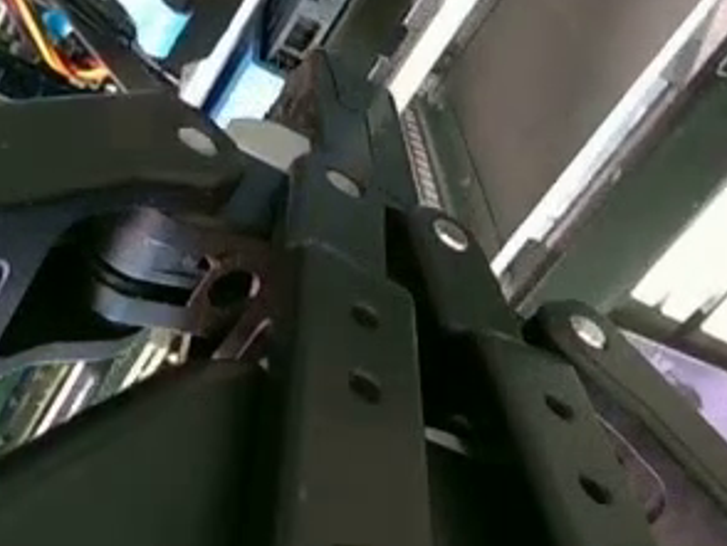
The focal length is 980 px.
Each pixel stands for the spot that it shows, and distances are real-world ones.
How far is the spot at [189, 401] from the spot at [527, 186]?

That's roughly 8.2 in.

What's the distance to the spot at [725, 137] from the camera position?

Approximately 8.1 in.

At what distance from the camera does the spot at [97, 218] appear?

It's roughly 4.0 in from the lens.

Quick one: depth of the spot at [567, 505]?

3.3 in, roughly.

